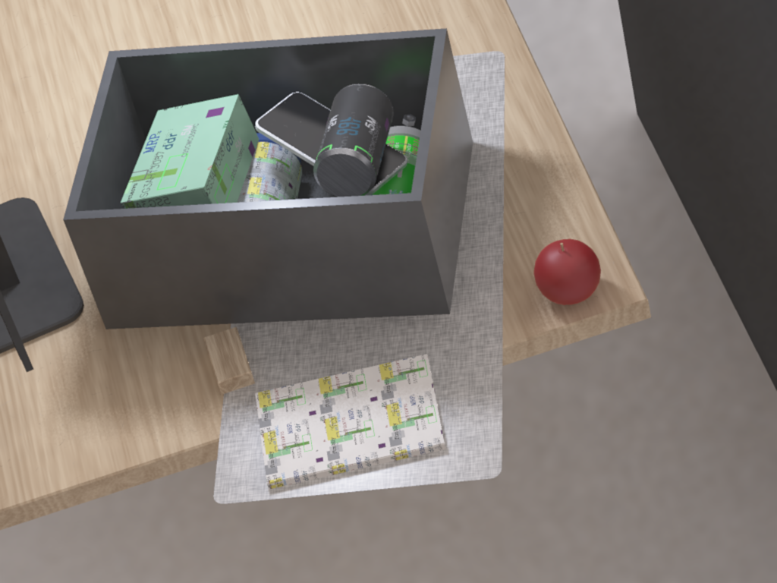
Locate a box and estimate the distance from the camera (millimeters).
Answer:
(193,155), 2873 millimeters

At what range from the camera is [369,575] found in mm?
3838

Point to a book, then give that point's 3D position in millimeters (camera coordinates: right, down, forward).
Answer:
[349,421], at (-40, 133, 2767)

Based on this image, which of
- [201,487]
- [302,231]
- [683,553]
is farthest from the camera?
[201,487]

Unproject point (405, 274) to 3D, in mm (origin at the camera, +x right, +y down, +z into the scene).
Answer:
(18, -18, 2818)

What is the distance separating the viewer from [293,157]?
297.8 cm

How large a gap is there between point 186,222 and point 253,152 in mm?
187

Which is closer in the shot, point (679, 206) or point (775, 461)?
point (775, 461)

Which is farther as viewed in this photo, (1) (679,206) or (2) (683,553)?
(1) (679,206)

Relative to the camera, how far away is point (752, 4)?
324.4 cm

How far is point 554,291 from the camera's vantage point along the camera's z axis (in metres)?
2.797

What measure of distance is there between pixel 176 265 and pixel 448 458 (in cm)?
36.7

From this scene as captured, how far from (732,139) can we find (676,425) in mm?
487

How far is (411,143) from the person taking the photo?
9.622ft

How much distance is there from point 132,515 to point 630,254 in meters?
0.861

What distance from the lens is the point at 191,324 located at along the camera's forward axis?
291.6 cm

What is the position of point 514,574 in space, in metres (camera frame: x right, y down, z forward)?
(0.176, 0.395, 3.790)

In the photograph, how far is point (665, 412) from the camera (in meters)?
3.939

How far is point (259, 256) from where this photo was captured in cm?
282.4
